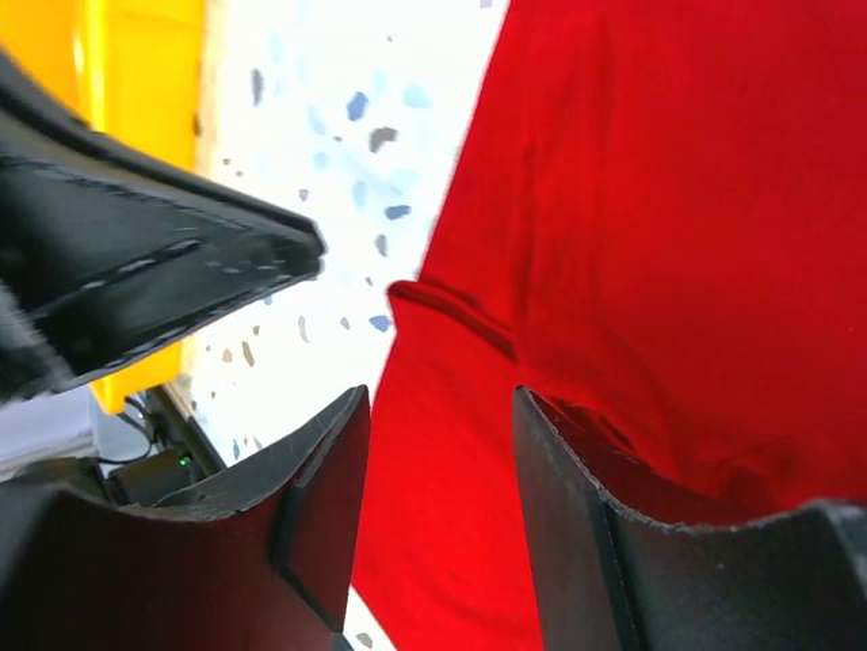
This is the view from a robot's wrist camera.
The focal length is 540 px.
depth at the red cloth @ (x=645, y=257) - 16.3 centimetres
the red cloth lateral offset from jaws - 6.3 centimetres right
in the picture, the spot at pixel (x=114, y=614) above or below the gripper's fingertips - below
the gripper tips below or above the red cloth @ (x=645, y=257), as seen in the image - below
